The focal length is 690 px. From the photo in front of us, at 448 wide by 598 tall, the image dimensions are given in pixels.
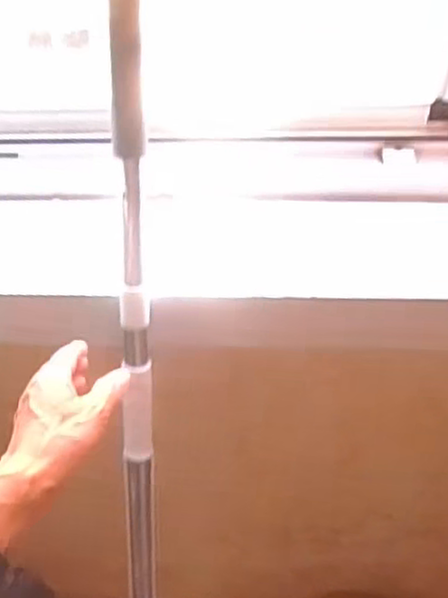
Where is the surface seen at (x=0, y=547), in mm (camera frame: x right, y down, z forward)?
(-143, 159, 420)

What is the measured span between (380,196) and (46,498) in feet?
1.63

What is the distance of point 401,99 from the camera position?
2.509ft

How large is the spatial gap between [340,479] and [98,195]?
21.31 inches

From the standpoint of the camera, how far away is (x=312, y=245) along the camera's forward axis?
75.6 cm

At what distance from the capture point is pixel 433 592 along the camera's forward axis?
1270 millimetres

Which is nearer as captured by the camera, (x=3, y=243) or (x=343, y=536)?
(x=3, y=243)

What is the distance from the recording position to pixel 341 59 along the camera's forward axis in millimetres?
784

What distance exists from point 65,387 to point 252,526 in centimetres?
69.1

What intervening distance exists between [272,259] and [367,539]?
25.24 inches

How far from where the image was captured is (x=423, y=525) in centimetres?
111.3

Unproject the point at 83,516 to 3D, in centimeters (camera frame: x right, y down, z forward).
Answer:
(-26.5, 40.8, 125.5)

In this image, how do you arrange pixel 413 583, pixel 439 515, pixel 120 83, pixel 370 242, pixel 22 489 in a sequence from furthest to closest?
pixel 413 583 > pixel 439 515 > pixel 370 242 > pixel 120 83 > pixel 22 489

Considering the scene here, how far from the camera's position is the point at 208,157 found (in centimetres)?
78.2

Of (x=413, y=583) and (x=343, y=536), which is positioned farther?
(x=413, y=583)

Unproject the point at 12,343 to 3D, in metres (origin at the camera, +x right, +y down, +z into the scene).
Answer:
(-0.273, 0.057, 0.870)

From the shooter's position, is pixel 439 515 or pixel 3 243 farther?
pixel 439 515

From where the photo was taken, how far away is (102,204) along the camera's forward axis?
2.593 ft

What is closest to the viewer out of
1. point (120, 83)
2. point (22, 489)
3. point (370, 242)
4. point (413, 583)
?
point (22, 489)

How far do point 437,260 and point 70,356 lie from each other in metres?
0.39

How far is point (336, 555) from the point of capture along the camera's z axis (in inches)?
47.84

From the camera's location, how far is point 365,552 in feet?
3.93

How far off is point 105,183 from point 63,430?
38.2 centimetres
